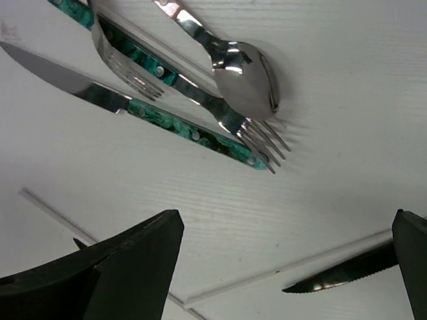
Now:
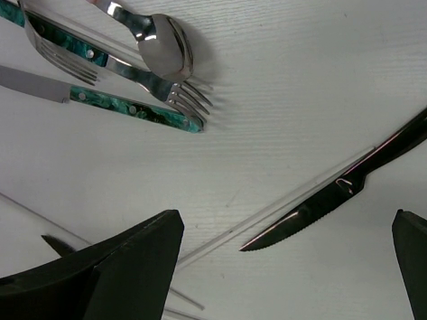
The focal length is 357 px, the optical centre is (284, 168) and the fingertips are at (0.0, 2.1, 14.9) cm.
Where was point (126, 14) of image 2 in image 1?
[208, 38]
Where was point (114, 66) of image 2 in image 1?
[183, 87]
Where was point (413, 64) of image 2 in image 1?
out of view
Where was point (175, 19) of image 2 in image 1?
[261, 52]
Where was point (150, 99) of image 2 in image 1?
[216, 127]
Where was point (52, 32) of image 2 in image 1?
[121, 41]
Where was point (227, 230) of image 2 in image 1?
[272, 269]
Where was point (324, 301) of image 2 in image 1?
out of view
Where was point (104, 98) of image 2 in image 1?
[165, 118]
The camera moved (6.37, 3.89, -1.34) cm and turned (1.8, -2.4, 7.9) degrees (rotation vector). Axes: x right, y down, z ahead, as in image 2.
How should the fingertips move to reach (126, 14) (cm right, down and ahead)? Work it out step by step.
Match in image 1: (208, 38)
Lens distortion: small
Without the rotation = (208, 38) rotated by (-1.8, 2.4, -7.9) degrees = (208, 62)
Shift in x = 208 - 126 = 82 px
Pixels from centre = 208 - 284 = -76 px
Depth = (focal length * move right - pixels from centre * move ahead) / shift = (357 * 6.37 - (-76) * (-1.34)) / 82 = (2274.09 - 101.84) / 82 = 2172.25 / 82 = 26.5 cm
Right of the camera ≈ -11.9 cm
Down from the camera ≈ -11.5 cm
From the fingertips = (right, down, depth) - fingertips = (-11.9, -11.5, 26.5) - (0.0, 2.1, 14.9) = (-11.9, -13.6, 11.6) cm
Between the fingers? no
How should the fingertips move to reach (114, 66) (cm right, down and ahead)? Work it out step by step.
Match in image 1: (183, 87)
Lens distortion: small
Without the rotation = (183, 87) rotated by (-1.8, 2.4, -7.9) degrees = (190, 113)
Shift in x = 190 - 114 = 76 px
Pixels from centre = 190 - 284 = -94 px
Depth = (focal length * move right - pixels from centre * move ahead) / shift = (357 * 6.37 - (-94) * (-1.34)) / 76 = (2274.09 - 125.96) / 76 = 2148.13 / 76 = 28.3 cm
Right of the camera ≈ -13.6 cm
Down from the camera ≈ -8.1 cm
From the fingertips = (right, down, depth) - fingertips = (-13.6, -8.1, 28.3) - (0.0, 2.1, 14.9) = (-13.6, -10.2, 13.4) cm
Between the fingers? no
